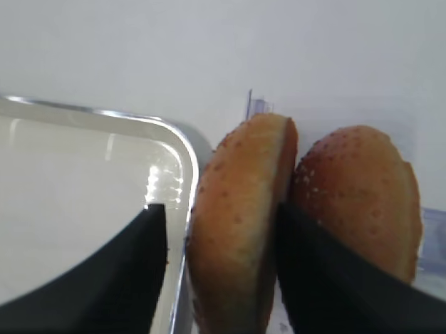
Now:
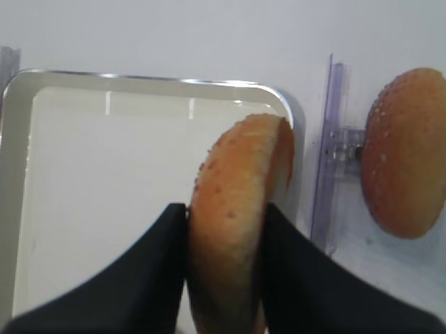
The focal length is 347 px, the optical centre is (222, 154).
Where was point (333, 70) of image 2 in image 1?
[253, 106]
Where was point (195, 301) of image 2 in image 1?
on the gripper
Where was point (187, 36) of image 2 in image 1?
[66, 44]
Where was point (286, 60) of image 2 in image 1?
[195, 90]
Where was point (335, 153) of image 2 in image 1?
hidden
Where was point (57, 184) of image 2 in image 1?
out of view
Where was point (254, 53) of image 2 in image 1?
[155, 75]
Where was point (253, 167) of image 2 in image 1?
moved
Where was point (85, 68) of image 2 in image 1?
out of view
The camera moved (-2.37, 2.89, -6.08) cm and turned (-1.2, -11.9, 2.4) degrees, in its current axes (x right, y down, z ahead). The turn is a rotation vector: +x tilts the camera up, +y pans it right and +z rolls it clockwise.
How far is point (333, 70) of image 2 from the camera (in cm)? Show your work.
In image 1: (253, 106)
Lens distortion: small
With the camera's turn undone = (253, 106) rotated by (1.2, 11.9, -2.4) degrees = (326, 94)
Shift in y = 94 - 70 = 24 px
Pixels from centre = 94 - 154 = -60 px
Depth = (focal length · move down - pixels from centre · move ahead) / shift = (347 · 2.89 - (-60) · (-6.08)) / 24 = (1002.83 - 364.8) / 24 = 638.03 / 24 = 26.6 cm
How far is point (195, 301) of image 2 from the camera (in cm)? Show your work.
In image 1: it moves with the camera, so can't triangulate
Depth ≈ 10.0 cm
